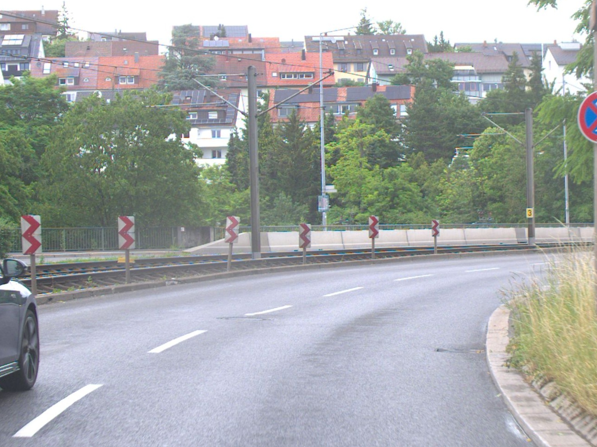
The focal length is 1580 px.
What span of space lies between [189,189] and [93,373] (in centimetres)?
5524

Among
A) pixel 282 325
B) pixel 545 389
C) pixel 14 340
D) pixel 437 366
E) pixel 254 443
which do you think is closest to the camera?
pixel 254 443

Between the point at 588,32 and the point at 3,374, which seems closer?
the point at 3,374

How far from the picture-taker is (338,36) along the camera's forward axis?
78.7m

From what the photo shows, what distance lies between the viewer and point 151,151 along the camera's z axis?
67.4 meters

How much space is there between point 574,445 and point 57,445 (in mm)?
3139

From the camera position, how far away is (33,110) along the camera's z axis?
76.5 m

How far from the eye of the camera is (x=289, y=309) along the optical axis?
77.7 ft

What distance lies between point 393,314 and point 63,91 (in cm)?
5521

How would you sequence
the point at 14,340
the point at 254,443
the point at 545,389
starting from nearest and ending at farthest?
the point at 254,443
the point at 14,340
the point at 545,389

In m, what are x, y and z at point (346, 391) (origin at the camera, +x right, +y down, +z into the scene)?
(0.40, 1.38, 13.04)

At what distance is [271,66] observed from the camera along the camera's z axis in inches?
1826

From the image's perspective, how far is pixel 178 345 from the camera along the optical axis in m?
16.8

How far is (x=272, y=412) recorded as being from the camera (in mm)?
11456

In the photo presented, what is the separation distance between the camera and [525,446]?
9892mm

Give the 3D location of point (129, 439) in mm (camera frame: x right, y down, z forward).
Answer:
(-1085, 1380, 10134)

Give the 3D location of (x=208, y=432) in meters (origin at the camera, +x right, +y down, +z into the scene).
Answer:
(-0.58, 1.34, 10.19)

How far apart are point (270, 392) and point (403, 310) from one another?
11579mm

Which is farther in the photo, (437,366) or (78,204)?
(78,204)

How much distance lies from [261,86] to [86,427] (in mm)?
36056

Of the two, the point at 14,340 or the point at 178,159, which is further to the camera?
the point at 178,159

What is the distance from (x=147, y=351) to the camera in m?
16.3

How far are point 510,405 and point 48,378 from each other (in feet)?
13.3
